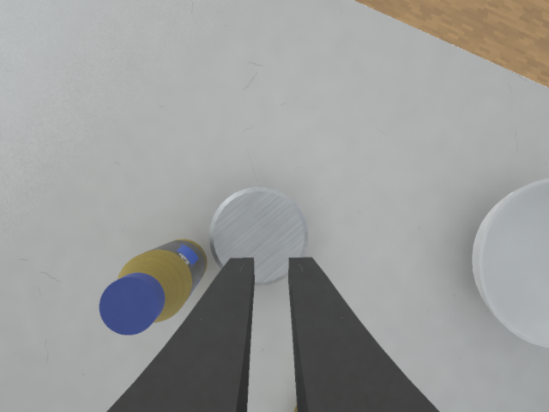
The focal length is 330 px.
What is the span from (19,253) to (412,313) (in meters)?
0.371

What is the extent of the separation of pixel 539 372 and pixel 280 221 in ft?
1.013

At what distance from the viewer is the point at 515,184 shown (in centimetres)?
33.6

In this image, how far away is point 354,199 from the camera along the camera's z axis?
32.3 centimetres

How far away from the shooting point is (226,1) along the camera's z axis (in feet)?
1.037

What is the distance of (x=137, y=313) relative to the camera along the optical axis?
17.2 cm

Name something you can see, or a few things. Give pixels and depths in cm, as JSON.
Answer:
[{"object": "can", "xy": [259, 232], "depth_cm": 28.1}, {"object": "bowl", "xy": [516, 262], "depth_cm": 33.1}, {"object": "bottle", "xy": [153, 287], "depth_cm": 17.5}]

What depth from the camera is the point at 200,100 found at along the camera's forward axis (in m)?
0.313

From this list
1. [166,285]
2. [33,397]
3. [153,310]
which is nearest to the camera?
[153,310]

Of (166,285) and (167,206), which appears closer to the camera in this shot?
(166,285)

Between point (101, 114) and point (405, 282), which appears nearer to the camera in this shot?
point (101, 114)

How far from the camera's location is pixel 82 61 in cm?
30.5

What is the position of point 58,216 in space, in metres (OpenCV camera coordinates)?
(-0.196, 0.010, 0.302)

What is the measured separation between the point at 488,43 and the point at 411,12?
26.8 cm

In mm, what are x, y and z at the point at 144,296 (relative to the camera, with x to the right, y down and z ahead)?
(-68, 47, 173)

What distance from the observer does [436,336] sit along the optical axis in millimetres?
328

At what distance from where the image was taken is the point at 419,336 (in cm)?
32.7

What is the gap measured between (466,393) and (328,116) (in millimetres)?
306
